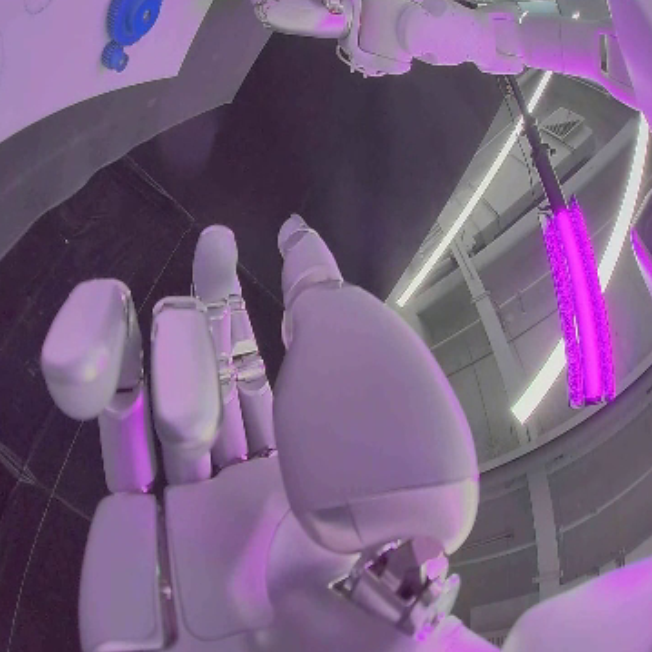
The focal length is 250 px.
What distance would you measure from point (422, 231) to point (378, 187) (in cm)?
39.4

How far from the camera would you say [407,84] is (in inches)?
37.35

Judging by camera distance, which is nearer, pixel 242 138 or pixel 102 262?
pixel 102 262

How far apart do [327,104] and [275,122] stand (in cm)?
24.1

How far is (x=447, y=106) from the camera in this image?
1.072 metres

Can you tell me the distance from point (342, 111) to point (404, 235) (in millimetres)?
656

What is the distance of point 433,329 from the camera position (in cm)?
315.9

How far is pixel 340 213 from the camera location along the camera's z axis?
113.9 centimetres

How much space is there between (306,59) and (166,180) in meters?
0.686

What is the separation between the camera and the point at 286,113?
2.733 feet

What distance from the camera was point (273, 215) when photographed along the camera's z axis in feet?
3.327

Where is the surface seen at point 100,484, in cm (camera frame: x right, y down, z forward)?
(-59.6, 36.4, 43.4)

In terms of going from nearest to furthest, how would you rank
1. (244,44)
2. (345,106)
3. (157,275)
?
(244,44) → (157,275) → (345,106)

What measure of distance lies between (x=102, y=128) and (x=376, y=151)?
1.133 meters

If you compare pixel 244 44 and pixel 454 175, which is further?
pixel 454 175

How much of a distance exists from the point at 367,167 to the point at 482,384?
7.159 ft

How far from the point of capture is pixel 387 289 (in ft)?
4.756

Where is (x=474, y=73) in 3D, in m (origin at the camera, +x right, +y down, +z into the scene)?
(0.945, -1.171, 1.025)

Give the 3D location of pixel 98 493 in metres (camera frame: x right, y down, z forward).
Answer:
(-0.594, 0.381, 0.420)

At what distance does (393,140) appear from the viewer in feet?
3.482

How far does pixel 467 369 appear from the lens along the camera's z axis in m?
2.477

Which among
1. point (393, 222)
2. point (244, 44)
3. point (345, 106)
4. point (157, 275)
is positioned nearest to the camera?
point (244, 44)

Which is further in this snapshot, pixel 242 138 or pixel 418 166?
pixel 418 166
